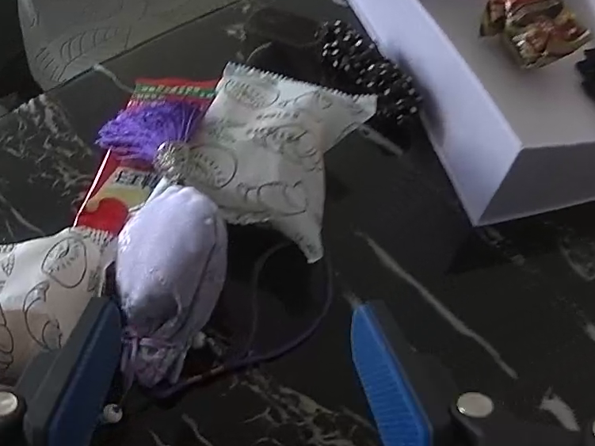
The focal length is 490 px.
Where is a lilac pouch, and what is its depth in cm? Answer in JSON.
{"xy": [171, 257], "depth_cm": 17.0}
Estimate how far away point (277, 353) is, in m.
0.197
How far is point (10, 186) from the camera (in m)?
0.259
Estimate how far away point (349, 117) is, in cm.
23.6
